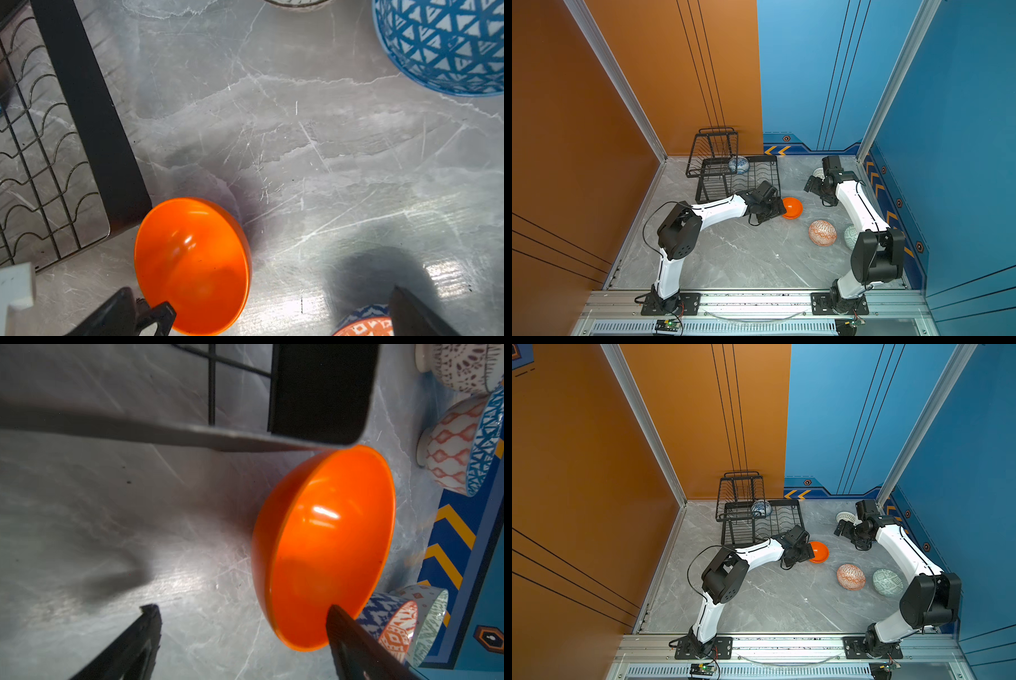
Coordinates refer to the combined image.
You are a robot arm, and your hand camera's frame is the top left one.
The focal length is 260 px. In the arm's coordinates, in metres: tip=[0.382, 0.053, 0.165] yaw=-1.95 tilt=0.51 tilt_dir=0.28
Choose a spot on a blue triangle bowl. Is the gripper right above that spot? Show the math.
Blue triangle bowl: pixel (492, 11)
Going straight down, the gripper lands at: (313, 200)
Gap right in the image ~ 0.124 m
Gap up in the image ~ 0.138 m
Image right, in the arm's axes = (cos(yaw), sin(yaw)) = (cos(-1.95), sin(-1.95)) = (-0.370, -0.929)
Image up, in the arm's axes = (-sin(yaw), cos(yaw)) = (0.929, -0.370)
Move = gap right * image right + gap up * image up = 0.124 * (-0.370, -0.929) + 0.138 * (0.929, -0.370) = (0.082, -0.166) m
New position = tip + move = (0.382, 0.053) + (0.082, -0.166) = (0.464, -0.113) m
Length of the move = sqrt(0.082**2 + (-0.166)**2) = 0.185 m
Lined up (within 0.02 m)? 0.185 >= 0.02, so no
